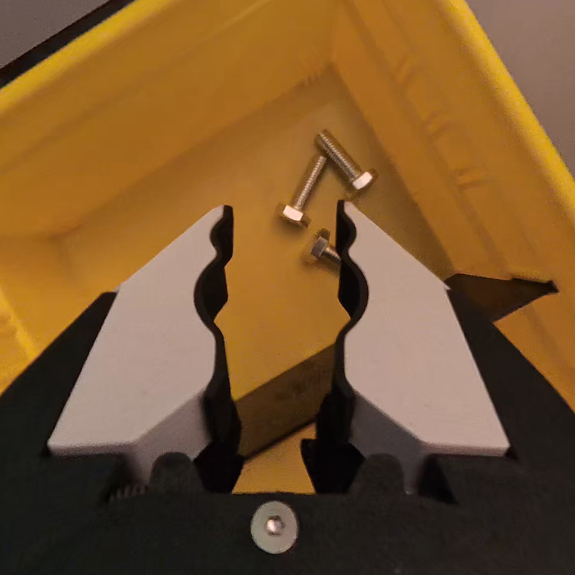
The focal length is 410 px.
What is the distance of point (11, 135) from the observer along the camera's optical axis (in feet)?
0.43

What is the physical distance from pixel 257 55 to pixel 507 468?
0.548 feet

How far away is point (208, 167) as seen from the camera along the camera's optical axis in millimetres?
216

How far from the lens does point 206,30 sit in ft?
0.43

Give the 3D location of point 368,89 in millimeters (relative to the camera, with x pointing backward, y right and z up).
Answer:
(-182, 38, 96)

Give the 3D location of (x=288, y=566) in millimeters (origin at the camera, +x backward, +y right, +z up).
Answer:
(-51, 0, -31)

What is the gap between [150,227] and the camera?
22.3cm

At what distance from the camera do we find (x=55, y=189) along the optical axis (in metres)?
0.18

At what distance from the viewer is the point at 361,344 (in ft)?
0.27

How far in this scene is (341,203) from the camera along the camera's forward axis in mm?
138

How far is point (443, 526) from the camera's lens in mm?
54

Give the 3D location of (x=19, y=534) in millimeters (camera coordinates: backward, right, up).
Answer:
(-57, -35, -31)

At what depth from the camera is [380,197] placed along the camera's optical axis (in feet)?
0.70
